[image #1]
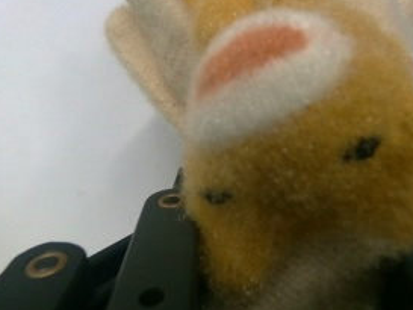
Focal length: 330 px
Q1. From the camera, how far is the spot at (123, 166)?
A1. Roughly 18.1 centimeters

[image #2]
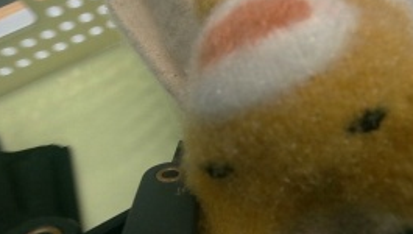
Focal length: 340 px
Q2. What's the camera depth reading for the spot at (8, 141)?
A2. Roughly 27.4 centimeters

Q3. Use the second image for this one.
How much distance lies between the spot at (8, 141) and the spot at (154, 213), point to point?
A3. Roughly 24.6 centimeters

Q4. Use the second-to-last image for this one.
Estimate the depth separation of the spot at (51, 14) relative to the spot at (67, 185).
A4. Roughly 3.4 centimeters

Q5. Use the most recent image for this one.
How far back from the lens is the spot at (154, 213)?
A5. Roughly 7.1 centimeters

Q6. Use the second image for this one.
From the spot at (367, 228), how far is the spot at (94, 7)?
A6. Roughly 24.0 centimeters

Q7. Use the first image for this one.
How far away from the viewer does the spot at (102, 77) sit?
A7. Roughly 19.8 centimeters

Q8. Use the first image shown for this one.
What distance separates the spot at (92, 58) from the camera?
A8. Roughly 20.2 centimeters

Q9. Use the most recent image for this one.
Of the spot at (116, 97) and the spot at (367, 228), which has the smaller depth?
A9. The spot at (367, 228)

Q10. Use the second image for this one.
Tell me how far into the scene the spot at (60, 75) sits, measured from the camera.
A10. Roughly 28.8 centimeters

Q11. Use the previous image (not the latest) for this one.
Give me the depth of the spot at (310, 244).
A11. Roughly 6.1 centimeters

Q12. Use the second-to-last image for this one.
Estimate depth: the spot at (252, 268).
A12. Roughly 6.4 centimeters

